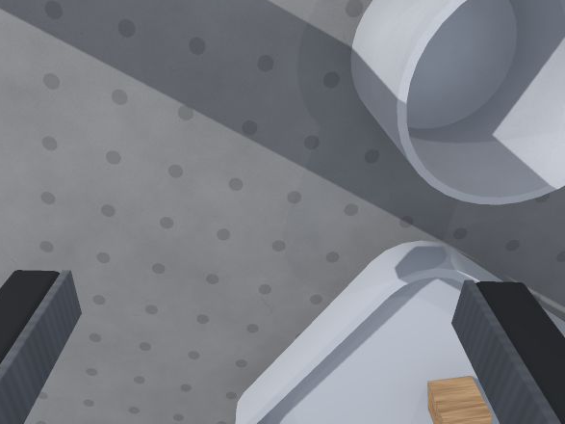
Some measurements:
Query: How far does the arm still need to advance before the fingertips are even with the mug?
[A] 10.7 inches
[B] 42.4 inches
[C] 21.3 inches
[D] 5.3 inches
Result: [D]
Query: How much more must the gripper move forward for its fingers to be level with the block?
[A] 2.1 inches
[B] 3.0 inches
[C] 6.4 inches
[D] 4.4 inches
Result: [D]
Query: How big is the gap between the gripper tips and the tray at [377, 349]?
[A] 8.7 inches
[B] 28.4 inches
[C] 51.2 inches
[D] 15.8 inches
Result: [A]
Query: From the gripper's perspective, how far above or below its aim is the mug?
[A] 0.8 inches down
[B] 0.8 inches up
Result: [B]
